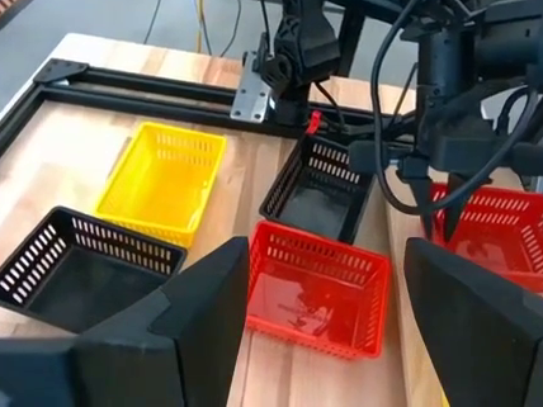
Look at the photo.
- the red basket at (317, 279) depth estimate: 48 cm
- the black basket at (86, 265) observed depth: 45 cm
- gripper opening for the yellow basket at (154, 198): 12 cm
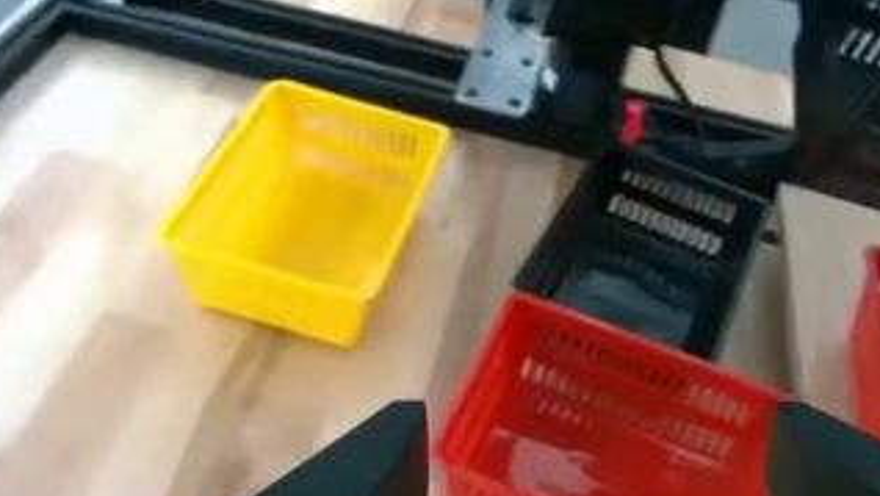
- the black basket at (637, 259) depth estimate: 57 cm
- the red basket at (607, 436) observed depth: 47 cm
